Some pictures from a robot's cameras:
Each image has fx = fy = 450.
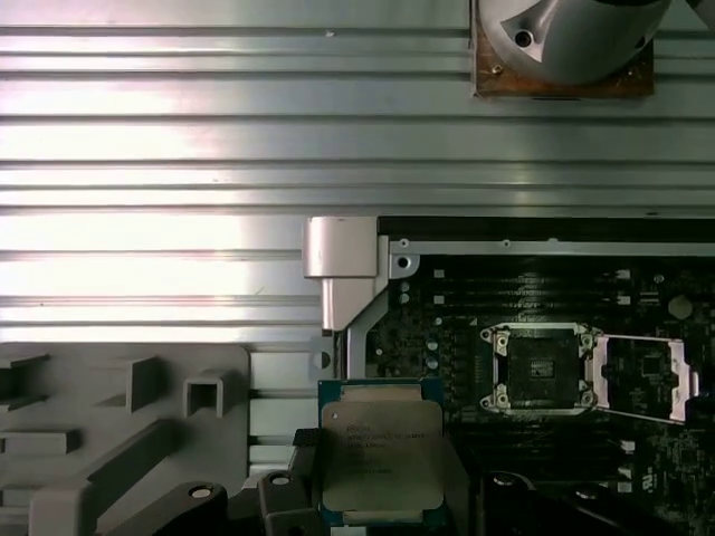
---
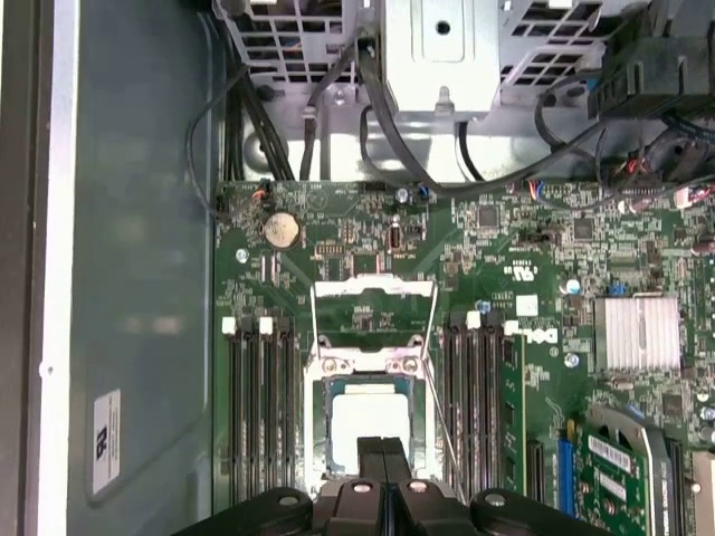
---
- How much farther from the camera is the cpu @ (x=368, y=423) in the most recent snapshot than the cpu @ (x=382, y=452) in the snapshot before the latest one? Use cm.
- 9.6cm
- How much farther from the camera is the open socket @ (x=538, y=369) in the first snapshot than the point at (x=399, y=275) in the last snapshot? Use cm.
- 9.7cm
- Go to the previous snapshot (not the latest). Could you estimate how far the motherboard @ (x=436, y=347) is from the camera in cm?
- About 35.3cm
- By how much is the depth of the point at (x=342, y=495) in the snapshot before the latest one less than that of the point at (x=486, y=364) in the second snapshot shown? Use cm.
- 10.5cm
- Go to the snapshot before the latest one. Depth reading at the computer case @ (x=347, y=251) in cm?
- About 21.3cm
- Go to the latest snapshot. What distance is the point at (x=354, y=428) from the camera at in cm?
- About 24.8cm
